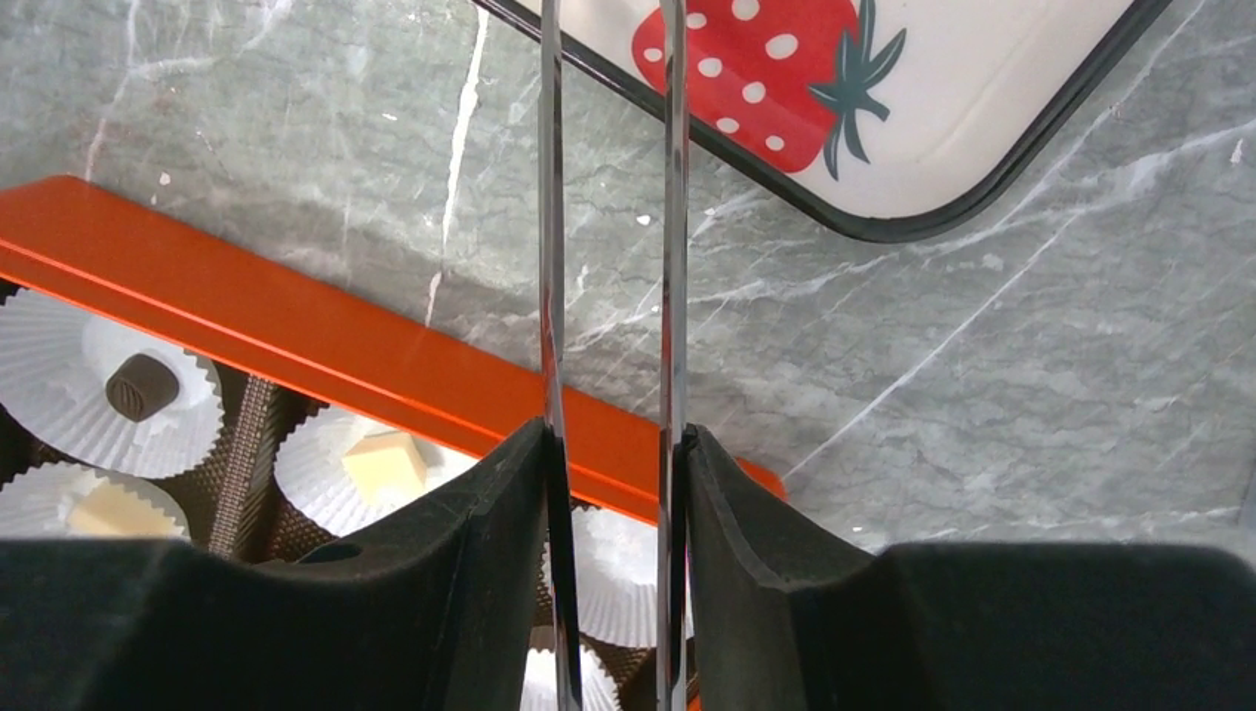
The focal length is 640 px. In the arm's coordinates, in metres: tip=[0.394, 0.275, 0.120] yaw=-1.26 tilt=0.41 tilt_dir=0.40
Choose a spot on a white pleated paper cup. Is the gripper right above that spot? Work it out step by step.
White pleated paper cup: at (67, 347)
Where the gripper would land: (636, 275)
Error right in the image ≈ -0.220 m
Error up in the image ≈ -0.025 m
Image right, in the arm's axes = (cos(yaw), sin(yaw)) = (cos(-1.26), sin(-1.26)) = (0.306, -0.952)
Image up, in the arm's axes = (-sin(yaw), cos(yaw)) = (0.952, 0.306)
Move = error right * image right + error up * image up = -0.220 * (0.306, -0.952) + (-0.025) * (0.952, 0.306) = (-0.091, 0.202) m
Goal = tip + move = (0.394, 0.275) + (-0.091, 0.202) = (0.303, 0.477) m
Length of the move = sqrt((-0.091)^2 + 0.202^2) = 0.222 m
Lined up (within 0.02 m)? 0.222 >= 0.02, so no
